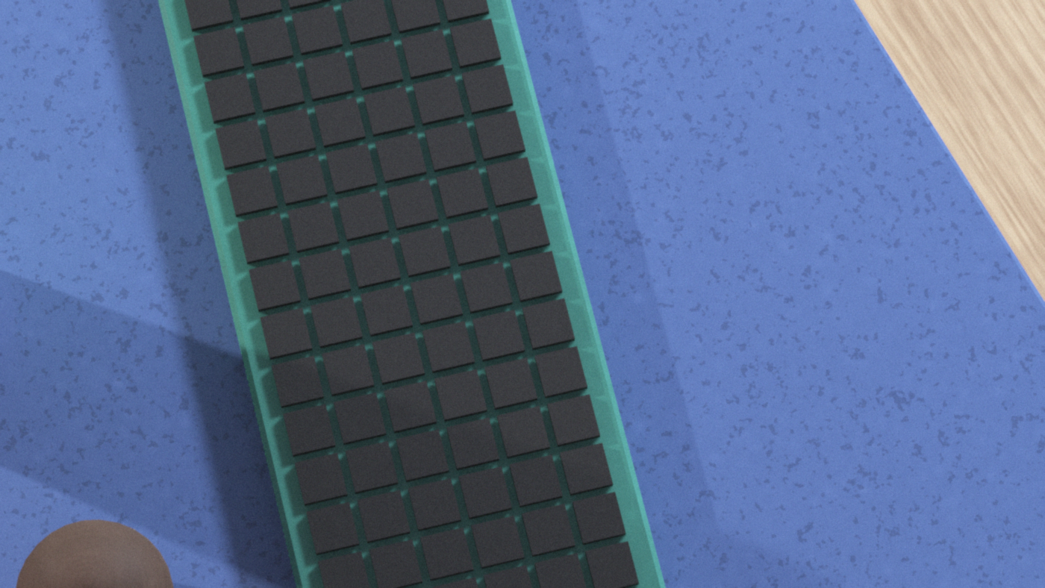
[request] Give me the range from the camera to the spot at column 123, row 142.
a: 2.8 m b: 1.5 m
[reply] b
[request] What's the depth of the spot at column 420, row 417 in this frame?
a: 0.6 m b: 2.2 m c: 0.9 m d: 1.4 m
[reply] d
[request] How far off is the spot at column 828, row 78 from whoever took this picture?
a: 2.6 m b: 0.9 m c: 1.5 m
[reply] c
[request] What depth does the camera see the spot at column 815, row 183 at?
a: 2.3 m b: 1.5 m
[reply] b
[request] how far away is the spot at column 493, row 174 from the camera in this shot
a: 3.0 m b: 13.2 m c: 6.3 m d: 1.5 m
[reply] d
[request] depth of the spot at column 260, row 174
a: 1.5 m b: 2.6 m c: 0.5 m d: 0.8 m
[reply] a
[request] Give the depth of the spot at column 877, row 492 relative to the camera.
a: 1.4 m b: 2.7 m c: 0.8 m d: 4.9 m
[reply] a
